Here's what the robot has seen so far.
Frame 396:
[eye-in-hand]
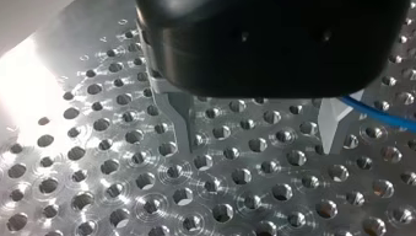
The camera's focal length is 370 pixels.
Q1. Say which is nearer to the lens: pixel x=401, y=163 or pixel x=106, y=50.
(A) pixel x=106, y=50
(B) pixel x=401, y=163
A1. (B) pixel x=401, y=163

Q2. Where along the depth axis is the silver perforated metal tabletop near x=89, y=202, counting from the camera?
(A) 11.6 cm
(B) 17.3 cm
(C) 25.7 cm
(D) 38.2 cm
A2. (B) 17.3 cm

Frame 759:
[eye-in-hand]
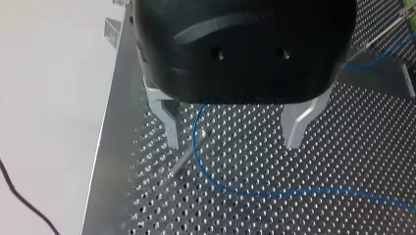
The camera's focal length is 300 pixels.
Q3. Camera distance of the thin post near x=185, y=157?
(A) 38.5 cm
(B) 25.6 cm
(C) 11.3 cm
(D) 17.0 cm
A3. (A) 38.5 cm

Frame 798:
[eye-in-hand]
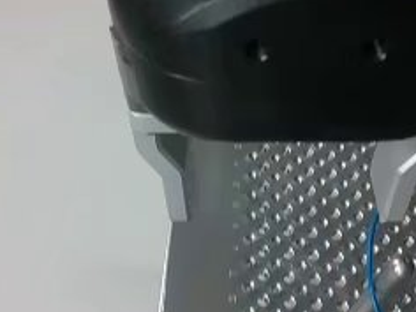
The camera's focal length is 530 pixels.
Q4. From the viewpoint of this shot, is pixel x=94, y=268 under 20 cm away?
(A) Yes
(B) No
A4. (B) No

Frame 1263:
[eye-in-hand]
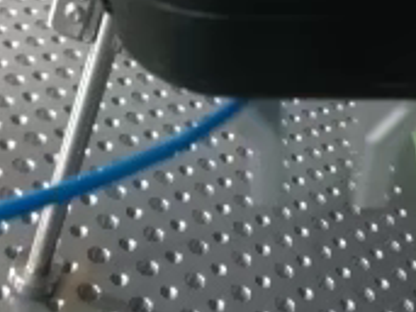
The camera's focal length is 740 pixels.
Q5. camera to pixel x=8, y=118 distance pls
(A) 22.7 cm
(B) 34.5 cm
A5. (B) 34.5 cm

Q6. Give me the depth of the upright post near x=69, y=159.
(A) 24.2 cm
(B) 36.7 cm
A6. (A) 24.2 cm

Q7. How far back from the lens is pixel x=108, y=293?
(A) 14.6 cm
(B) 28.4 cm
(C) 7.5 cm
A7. (B) 28.4 cm

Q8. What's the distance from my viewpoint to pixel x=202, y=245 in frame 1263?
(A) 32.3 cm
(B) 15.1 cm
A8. (A) 32.3 cm

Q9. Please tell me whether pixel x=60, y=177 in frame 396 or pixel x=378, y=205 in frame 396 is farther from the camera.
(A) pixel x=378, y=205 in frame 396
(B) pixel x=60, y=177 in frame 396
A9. (B) pixel x=60, y=177 in frame 396

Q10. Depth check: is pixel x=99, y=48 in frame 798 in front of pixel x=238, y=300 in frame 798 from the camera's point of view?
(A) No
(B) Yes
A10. (A) No

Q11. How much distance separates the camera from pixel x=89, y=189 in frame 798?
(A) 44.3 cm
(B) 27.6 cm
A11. (A) 44.3 cm

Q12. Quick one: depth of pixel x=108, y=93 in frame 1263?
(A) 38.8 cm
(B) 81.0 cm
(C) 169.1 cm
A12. (A) 38.8 cm

